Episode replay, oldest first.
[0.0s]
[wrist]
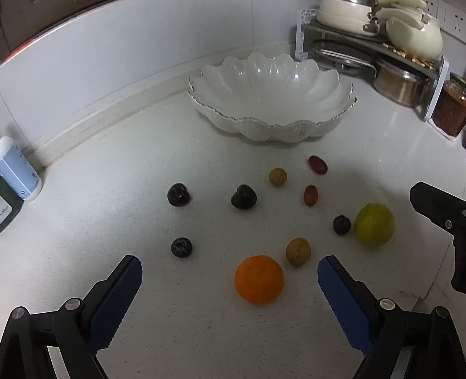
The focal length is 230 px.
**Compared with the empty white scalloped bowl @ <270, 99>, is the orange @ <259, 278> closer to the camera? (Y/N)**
Y

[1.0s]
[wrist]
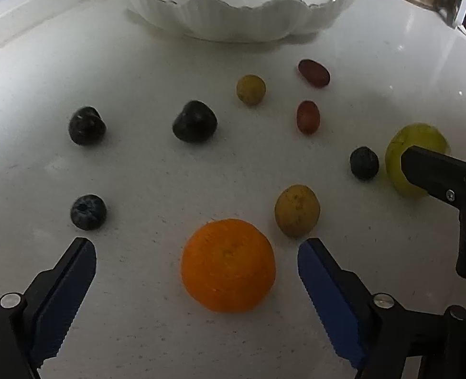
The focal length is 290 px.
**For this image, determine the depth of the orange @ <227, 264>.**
12 cm

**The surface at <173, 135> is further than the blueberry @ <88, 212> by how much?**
5 cm

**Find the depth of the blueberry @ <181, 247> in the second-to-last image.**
22 cm

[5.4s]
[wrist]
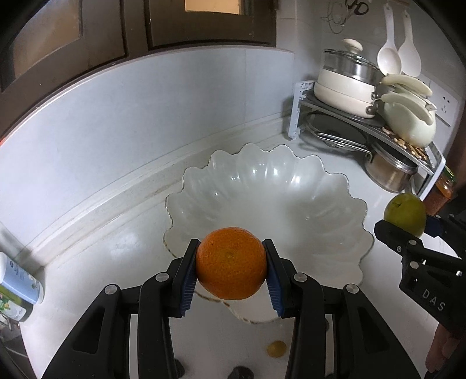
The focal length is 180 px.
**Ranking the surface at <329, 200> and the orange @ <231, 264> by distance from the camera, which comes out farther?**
the surface at <329, 200>

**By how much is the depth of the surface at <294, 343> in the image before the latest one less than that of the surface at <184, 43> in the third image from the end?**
28 cm

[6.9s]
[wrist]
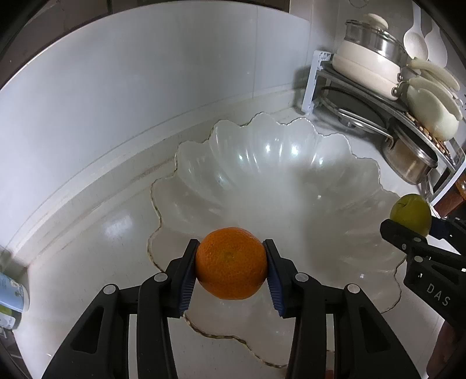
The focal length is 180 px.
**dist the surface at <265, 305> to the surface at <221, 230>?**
10 cm

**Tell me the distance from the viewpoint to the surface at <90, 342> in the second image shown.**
13 cm

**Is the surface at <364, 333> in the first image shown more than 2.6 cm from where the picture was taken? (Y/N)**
Y

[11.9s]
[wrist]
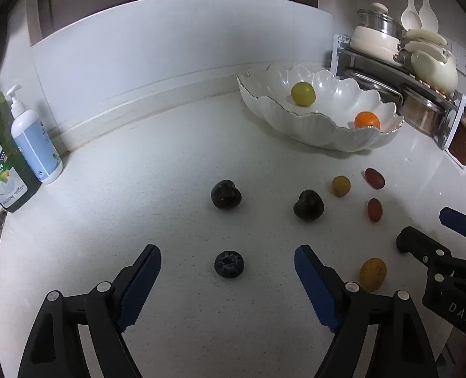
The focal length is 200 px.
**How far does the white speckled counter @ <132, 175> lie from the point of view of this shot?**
23 cm

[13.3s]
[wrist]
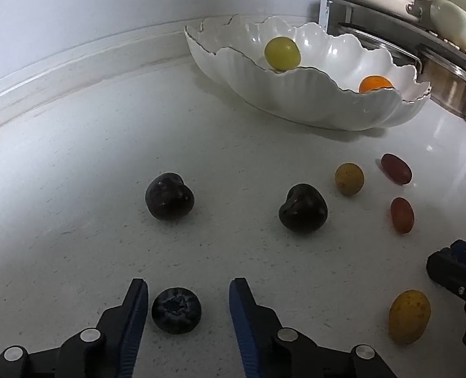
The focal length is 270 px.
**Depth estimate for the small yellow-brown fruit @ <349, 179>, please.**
17 cm

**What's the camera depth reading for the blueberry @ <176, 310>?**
10 cm

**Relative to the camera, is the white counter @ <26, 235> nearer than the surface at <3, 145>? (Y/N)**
Y

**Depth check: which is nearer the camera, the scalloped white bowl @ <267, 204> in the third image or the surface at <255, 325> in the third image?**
the surface at <255, 325> in the third image

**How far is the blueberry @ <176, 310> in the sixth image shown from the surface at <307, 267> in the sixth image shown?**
7 cm

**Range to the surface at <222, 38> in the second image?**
23 cm

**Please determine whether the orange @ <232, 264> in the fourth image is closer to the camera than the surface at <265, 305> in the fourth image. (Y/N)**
Y

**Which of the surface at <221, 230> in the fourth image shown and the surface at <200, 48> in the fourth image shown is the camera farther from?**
the surface at <200, 48> in the fourth image shown

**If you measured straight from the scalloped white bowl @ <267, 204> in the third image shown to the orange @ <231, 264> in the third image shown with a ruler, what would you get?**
22 cm

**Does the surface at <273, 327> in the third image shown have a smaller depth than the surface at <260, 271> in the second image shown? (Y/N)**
N

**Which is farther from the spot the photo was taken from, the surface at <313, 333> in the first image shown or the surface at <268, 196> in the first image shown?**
the surface at <268, 196> in the first image shown

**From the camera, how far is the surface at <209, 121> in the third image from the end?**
28 cm

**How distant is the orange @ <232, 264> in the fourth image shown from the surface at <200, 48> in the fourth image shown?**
27 cm

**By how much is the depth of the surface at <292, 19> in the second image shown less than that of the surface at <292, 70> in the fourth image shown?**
12 cm

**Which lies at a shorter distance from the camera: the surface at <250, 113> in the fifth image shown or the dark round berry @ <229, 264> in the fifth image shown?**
the dark round berry @ <229, 264> in the fifth image shown

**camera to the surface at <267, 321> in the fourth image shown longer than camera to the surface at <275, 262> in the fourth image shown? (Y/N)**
Y

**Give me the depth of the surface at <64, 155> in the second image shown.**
19 cm

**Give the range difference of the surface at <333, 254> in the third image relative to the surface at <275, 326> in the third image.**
4 cm

